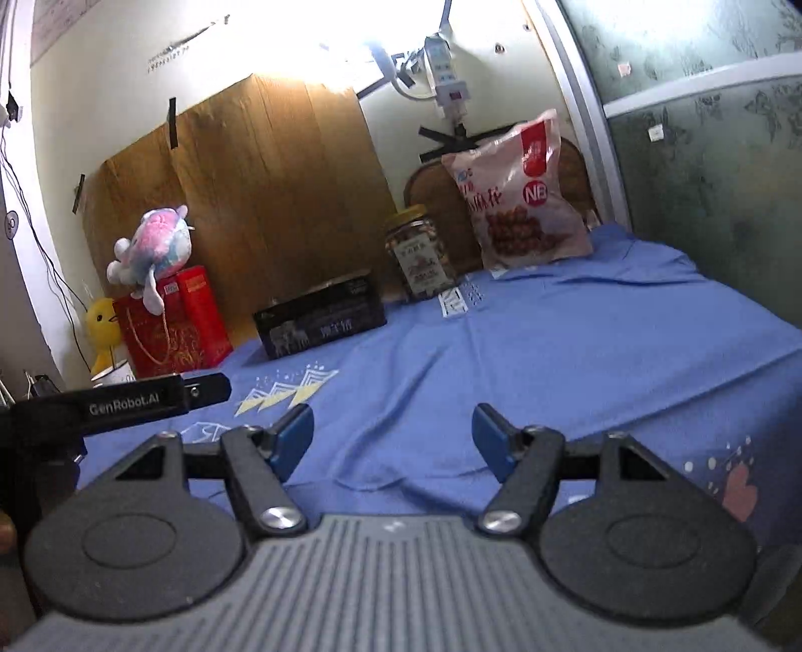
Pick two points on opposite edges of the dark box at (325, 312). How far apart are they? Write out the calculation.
Actual size ~ 19.9 cm
Edges: (259, 334), (378, 295)
Size in pixels = sqrt((378 - 259)**2 + (334 - 295)**2) = 125 px
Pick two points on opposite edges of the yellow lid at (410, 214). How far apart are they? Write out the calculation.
Actual size ~ 7.4 cm
Edges: (385, 225), (425, 208)
Size in pixels = sqrt((425 - 385)**2 + (225 - 208)**2) = 43 px
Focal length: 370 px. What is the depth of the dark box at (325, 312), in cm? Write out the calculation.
Depth = focal length * actual size / size in pixels = 370 * 19.9 / 125 = 58.9 cm
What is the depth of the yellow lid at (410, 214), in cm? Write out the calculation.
Depth = focal length * actual size / size in pixels = 370 * 7.4 / 43 = 63.7 cm
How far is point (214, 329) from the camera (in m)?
0.683
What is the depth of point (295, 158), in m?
0.644
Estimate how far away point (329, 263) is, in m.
0.718
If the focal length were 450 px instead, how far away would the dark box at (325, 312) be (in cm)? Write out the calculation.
Depth = focal length * actual size / size in pixels = 450 * 19.9 / 125 = 71.6 cm
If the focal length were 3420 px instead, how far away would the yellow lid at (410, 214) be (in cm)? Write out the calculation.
Depth = focal length * actual size / size in pixels = 3420 * 7.4 / 43 = 588.6 cm
